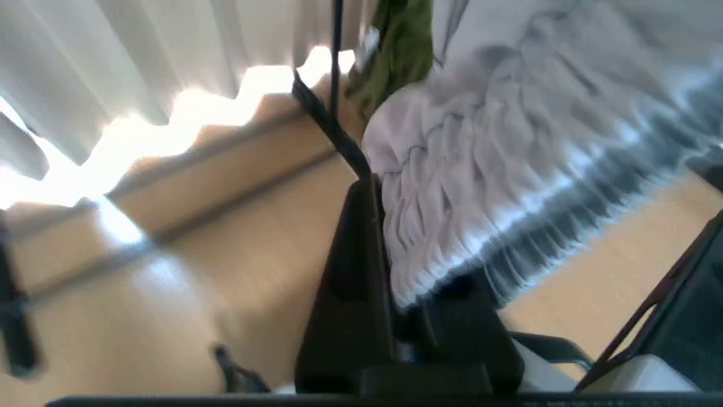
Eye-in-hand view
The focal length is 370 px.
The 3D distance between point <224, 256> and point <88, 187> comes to 34.1 cm.
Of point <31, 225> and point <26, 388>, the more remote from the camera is point <31, 225>.
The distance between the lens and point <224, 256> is 76.4 cm.
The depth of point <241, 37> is 84.1 cm.
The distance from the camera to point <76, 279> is 70.0 cm.
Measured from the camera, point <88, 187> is 79.2 cm away.
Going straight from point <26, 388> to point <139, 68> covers 60.6 cm.
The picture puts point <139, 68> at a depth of 73.9 cm.
